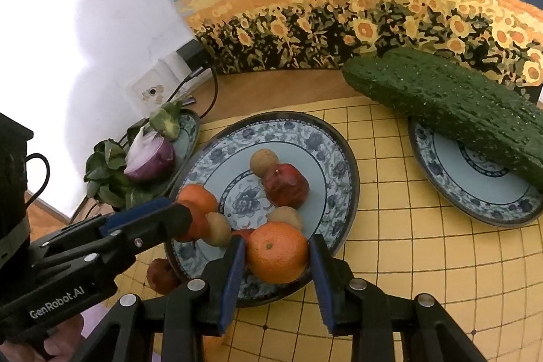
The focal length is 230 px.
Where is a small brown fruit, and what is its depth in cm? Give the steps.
Location: (264, 158)
Opposite edges: (252, 171), (273, 151)
Span in pixels = √((273 − 252)² + (171 − 151)²) = 29 px
Actual span ≈ 2.4 cm
Depth = focal length × actual span ÷ span in pixels = 230 × 2.4 ÷ 29 = 19.0 cm
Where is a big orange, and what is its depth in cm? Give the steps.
Location: (277, 248)
Opposite edges: (277, 221), (277, 283)
Span in pixels = 283 − 221 = 62 px
Actual span ≈ 3.3 cm
Depth = focal length × actual span ÷ span in pixels = 230 × 3.3 ÷ 62 = 12.2 cm
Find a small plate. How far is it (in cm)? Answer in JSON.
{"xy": [301, 140], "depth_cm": 20.4}
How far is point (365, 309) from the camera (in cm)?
6.4
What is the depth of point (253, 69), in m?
0.340
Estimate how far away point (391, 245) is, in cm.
13.7
